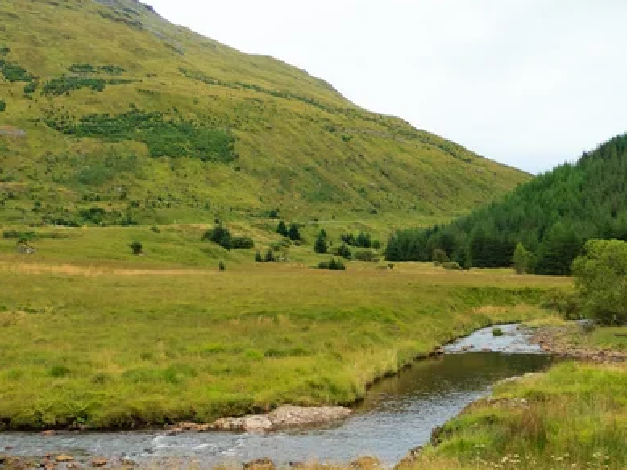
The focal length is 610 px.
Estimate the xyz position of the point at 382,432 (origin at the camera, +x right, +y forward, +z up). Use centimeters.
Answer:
(316, 2765, -888)

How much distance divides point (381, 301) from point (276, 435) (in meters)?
30.9

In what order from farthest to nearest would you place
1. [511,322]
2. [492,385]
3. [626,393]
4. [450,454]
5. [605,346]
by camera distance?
[511,322]
[605,346]
[492,385]
[626,393]
[450,454]

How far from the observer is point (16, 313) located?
44509 mm

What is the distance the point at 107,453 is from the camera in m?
24.7

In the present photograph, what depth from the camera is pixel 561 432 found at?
16.9 meters

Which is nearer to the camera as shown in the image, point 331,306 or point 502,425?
point 502,425

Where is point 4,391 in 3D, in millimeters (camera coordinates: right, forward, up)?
(-14335, 29991, -7303)

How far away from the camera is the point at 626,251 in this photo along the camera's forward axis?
2009 inches

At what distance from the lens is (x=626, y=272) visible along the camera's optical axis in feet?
169

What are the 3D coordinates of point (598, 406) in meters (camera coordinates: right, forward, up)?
(10.21, 21.35, -6.15)

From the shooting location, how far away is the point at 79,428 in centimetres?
2803

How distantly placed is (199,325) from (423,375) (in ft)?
52.6

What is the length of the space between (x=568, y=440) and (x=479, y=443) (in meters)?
3.41

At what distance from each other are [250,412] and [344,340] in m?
13.8

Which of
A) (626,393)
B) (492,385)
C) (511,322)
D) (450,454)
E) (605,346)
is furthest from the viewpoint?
(511,322)

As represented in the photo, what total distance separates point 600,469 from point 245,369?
2441 cm

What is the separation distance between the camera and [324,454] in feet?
78.7

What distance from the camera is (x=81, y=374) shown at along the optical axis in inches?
1279

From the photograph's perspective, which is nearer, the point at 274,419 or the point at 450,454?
the point at 450,454

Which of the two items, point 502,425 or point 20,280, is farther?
point 20,280

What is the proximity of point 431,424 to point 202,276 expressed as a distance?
4552cm

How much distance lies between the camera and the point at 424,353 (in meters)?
47.4
